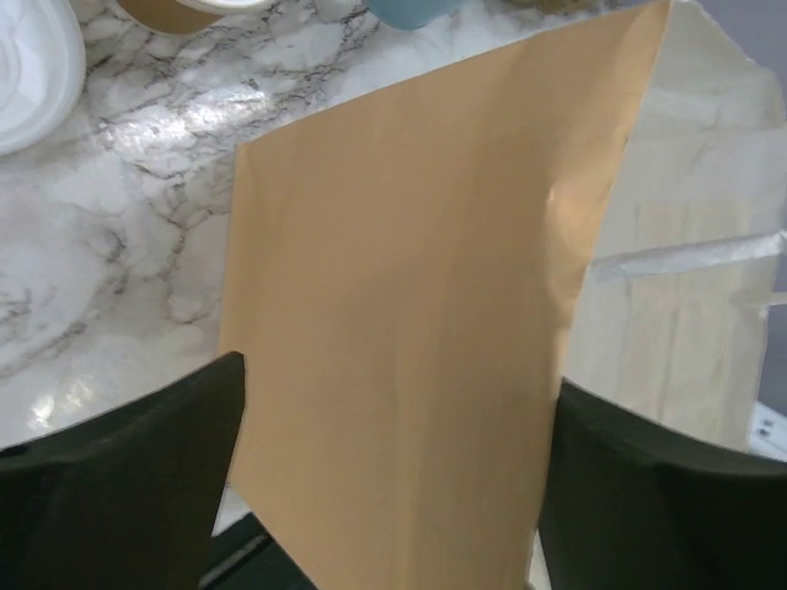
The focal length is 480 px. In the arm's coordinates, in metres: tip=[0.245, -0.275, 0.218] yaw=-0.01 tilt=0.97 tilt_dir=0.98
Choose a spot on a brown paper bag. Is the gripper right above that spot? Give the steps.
Brown paper bag: at (413, 230)
Going straight down, the gripper lands at: (188, 302)
Gap right in the picture: about 0.017 m
Gap up in the picture: about 0.040 m
Picture right, in the arm's axes = (cos(yaw), sin(yaw)) = (cos(-0.01), sin(-0.01)) = (1.000, -0.010)
Picture up, in the arm's axes = (-sin(yaw), cos(yaw)) = (0.010, 1.000)
Move = gap right * picture right + gap up * picture up = 0.017 * (1.000, -0.010) + 0.040 * (0.010, 1.000) = (0.017, 0.040) m
Target = tip + move = (0.245, -0.275) + (0.017, 0.040) = (0.262, -0.235) m
Distance to move = sqrt(0.017^2 + 0.040^2) = 0.043 m
Lined up (within 0.02 m)? 0.043 >= 0.02, so no
